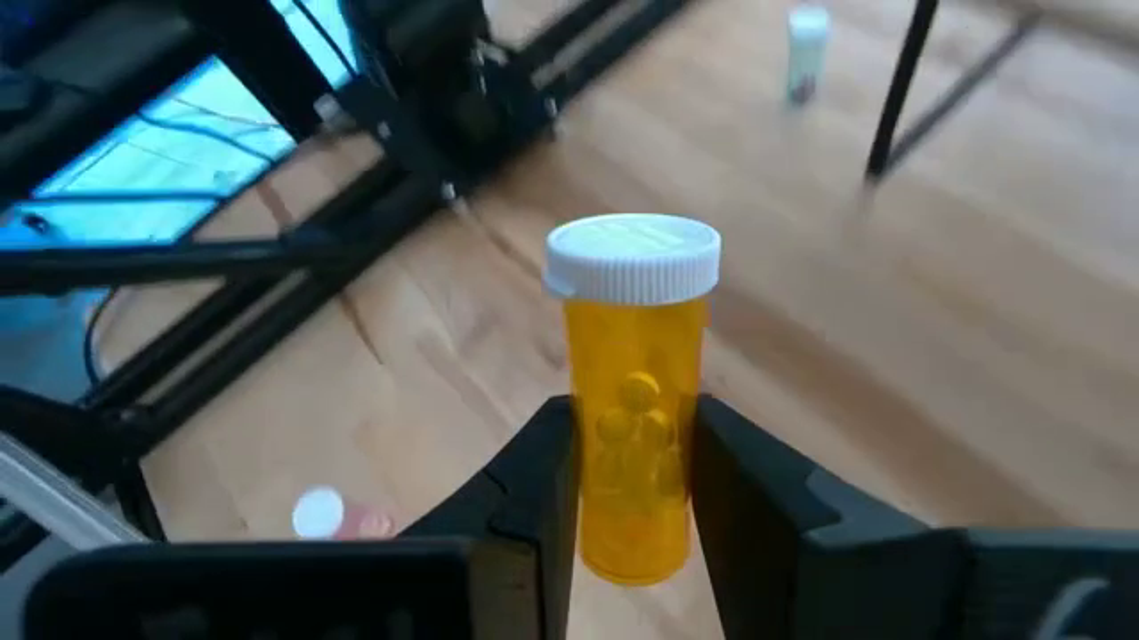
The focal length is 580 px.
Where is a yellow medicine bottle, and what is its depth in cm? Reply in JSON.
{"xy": [630, 274], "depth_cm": 8.5}
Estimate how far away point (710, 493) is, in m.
0.087
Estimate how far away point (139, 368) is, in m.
0.435
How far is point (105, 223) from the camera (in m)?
0.551
